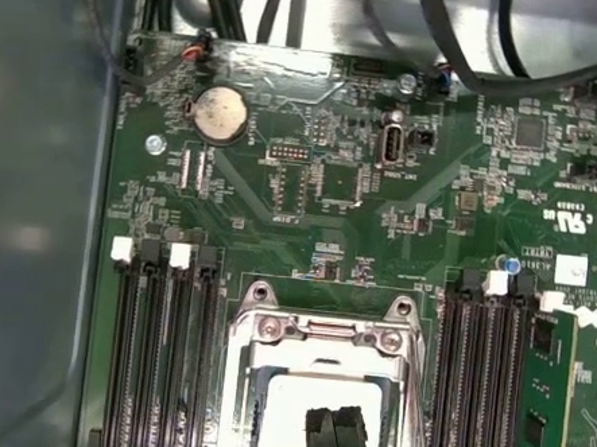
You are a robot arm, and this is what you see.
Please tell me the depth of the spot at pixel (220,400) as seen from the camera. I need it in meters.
0.206 meters
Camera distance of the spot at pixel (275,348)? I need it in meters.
0.202 meters
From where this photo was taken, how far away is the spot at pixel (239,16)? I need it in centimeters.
22.0 centimeters
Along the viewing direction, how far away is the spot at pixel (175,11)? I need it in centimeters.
22.6 centimeters
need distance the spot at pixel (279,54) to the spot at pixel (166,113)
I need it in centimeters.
5.0 centimeters
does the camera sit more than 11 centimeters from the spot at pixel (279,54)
yes
